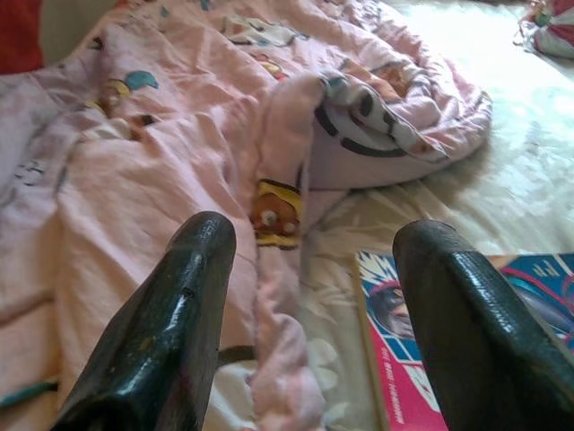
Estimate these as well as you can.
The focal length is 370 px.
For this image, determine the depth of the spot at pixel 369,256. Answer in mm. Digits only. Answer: 319
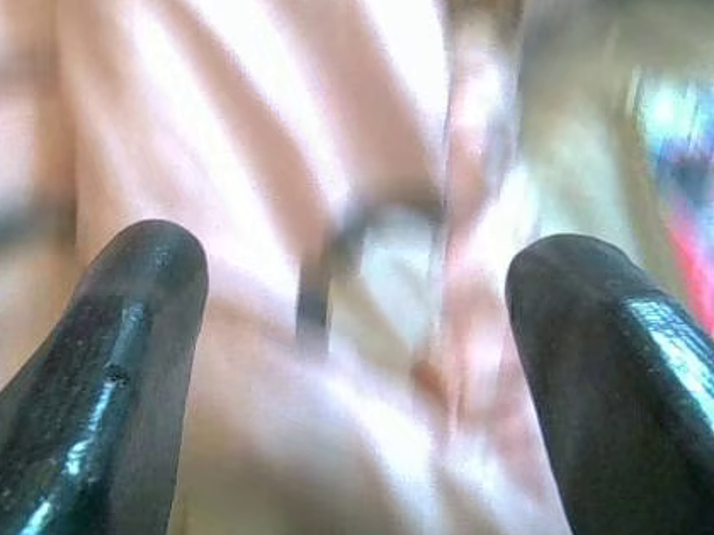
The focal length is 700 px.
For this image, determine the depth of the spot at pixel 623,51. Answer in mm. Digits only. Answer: 349
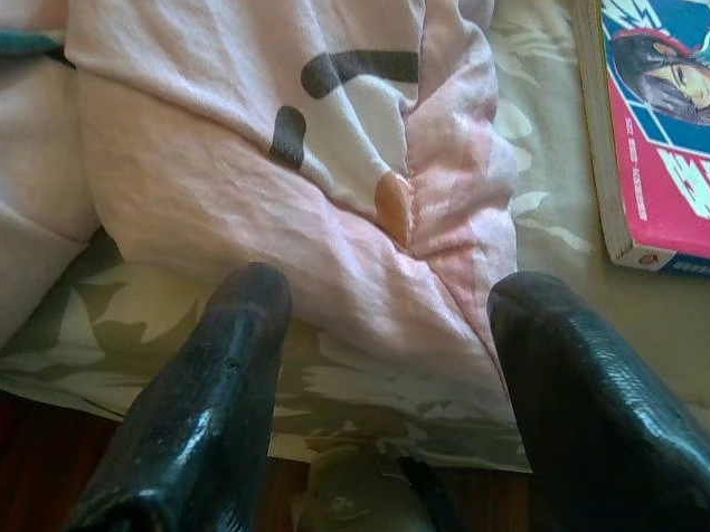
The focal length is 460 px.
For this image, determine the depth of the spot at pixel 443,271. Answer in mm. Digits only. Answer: 151
